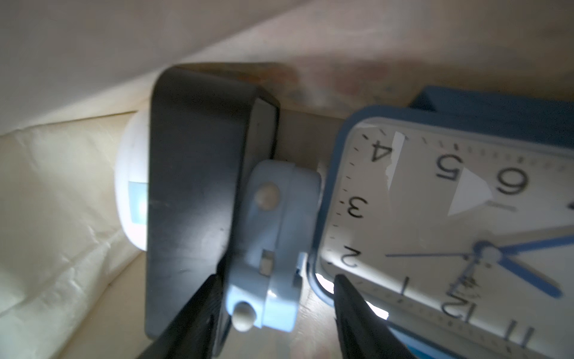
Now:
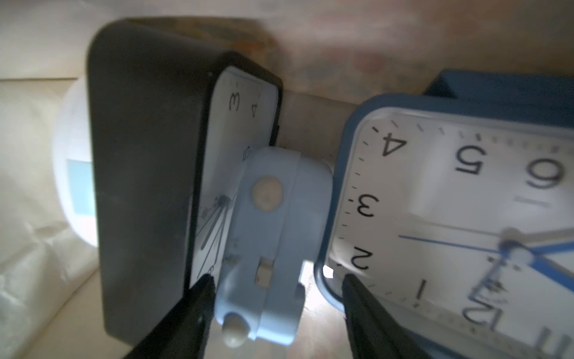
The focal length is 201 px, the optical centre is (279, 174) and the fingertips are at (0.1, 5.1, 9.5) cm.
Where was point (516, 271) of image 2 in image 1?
[487, 268]
